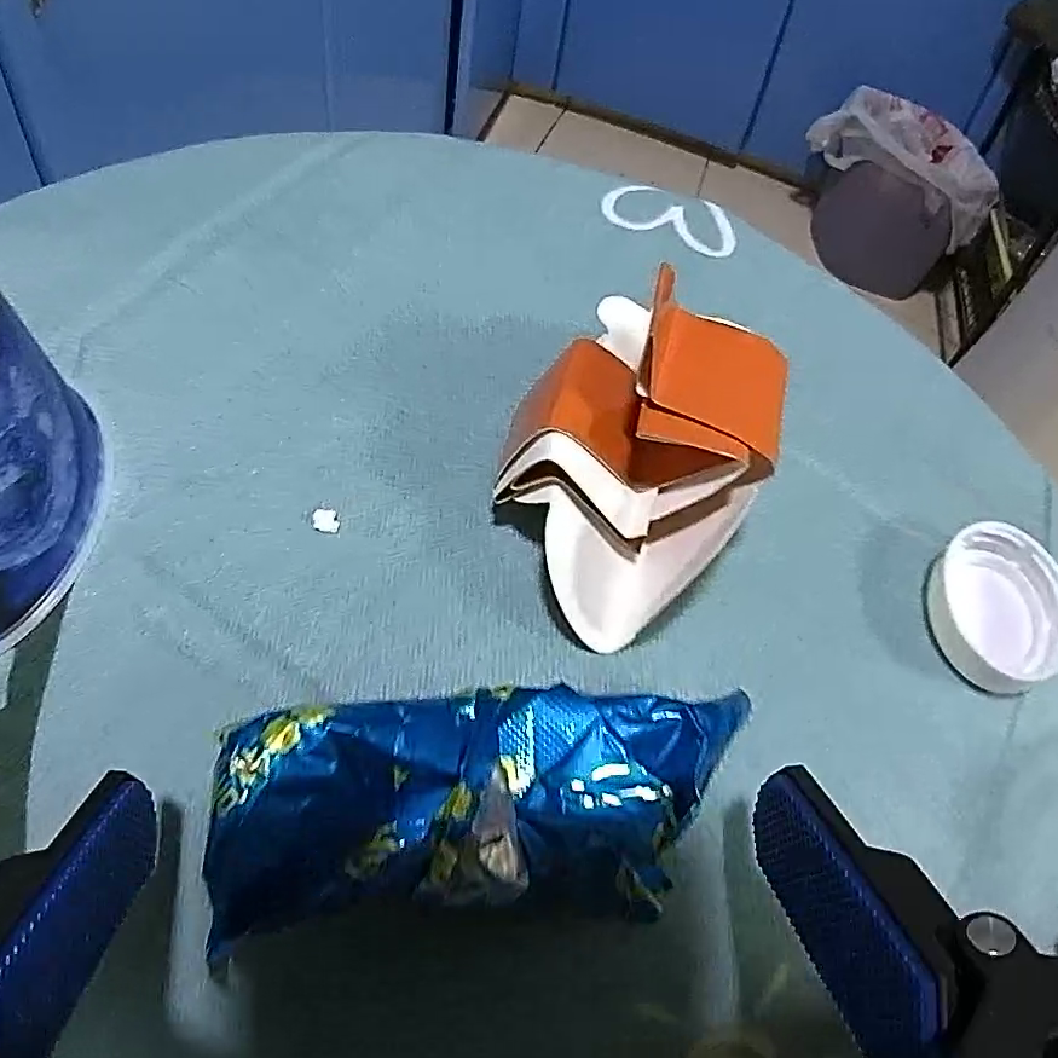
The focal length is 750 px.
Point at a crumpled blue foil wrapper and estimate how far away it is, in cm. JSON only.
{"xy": [456, 807], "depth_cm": 10.3}
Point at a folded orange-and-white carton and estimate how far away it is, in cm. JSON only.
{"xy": [649, 445], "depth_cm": 13.3}
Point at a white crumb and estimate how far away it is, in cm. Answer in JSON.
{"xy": [324, 520], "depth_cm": 14.9}
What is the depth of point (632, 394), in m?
0.139
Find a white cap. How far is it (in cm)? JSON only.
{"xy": [1000, 619], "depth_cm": 13.6}
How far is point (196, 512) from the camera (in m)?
0.149
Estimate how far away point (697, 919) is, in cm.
11.8
